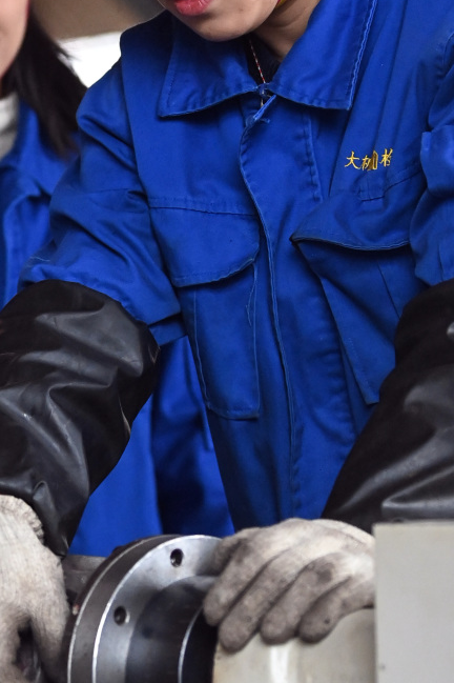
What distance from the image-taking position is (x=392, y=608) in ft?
3.56

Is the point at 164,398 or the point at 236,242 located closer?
the point at 236,242

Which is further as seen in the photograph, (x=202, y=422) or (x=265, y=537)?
(x=202, y=422)

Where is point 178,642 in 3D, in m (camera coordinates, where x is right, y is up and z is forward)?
(-0.03, -0.20, 1.25)

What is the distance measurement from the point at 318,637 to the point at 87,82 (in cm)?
152

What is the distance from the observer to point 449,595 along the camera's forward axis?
3.48 feet

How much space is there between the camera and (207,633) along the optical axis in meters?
1.26

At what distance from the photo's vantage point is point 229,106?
5.68 feet

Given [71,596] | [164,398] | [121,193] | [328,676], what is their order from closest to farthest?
[328,676] → [71,596] → [121,193] → [164,398]

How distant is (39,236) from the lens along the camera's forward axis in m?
2.26

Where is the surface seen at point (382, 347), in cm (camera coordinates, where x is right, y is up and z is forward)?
(13, -1, 161)

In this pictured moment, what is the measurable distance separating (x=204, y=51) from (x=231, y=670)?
28.7 inches

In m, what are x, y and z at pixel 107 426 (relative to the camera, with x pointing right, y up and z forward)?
(-0.10, -0.07, 1.66)

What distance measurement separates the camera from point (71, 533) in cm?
161

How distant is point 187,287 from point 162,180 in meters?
0.10

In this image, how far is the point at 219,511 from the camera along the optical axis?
2.33 metres

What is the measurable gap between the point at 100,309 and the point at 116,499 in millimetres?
576

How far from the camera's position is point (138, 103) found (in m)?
1.76

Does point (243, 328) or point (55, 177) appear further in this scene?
point (55, 177)

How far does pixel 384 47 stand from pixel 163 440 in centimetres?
77

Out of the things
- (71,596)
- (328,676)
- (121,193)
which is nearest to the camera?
(328,676)

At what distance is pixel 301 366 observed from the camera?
1.66m

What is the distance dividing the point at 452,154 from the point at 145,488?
90 centimetres
